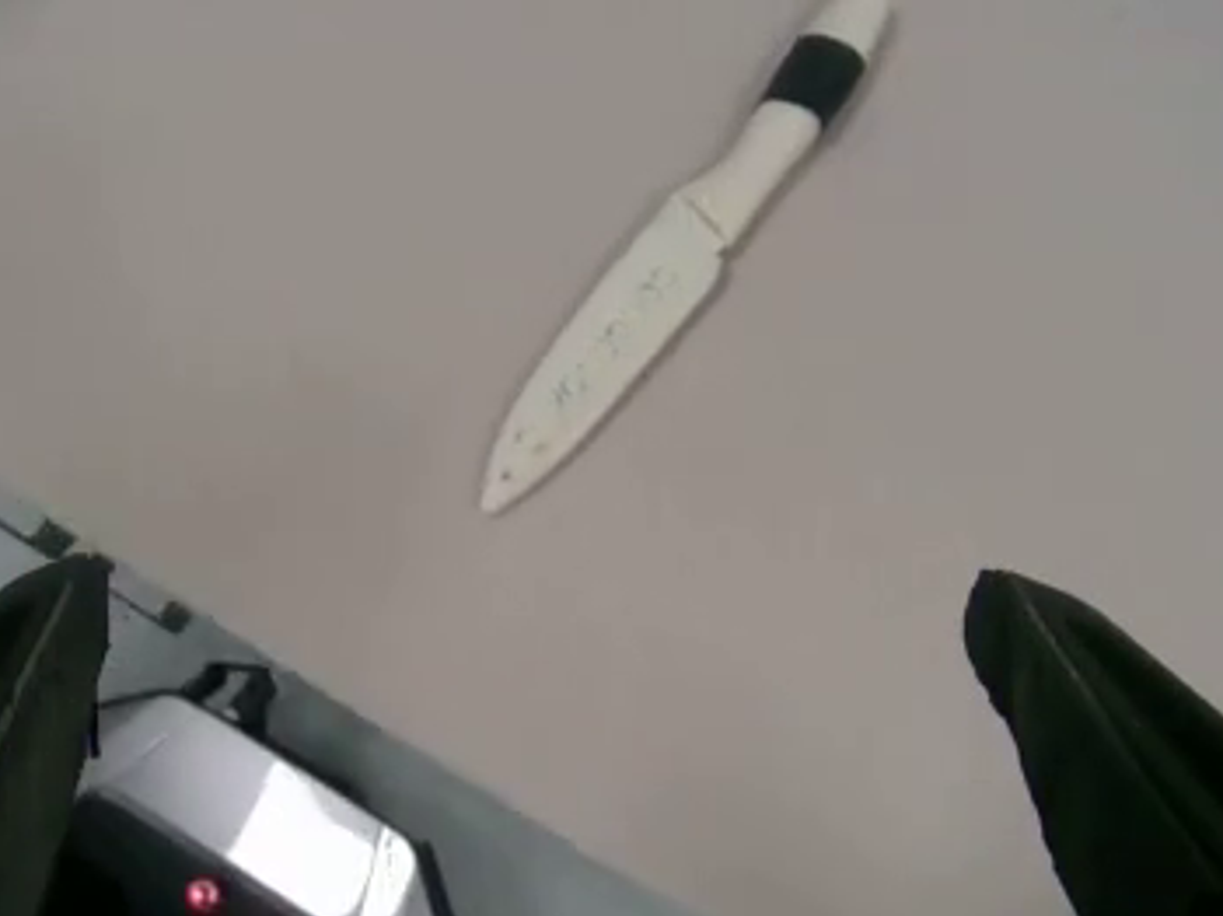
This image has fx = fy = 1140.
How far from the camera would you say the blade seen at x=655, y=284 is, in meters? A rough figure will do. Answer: around 0.35 m
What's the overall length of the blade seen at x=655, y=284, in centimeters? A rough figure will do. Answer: around 11 cm
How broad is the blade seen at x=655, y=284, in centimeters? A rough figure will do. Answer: around 3 cm
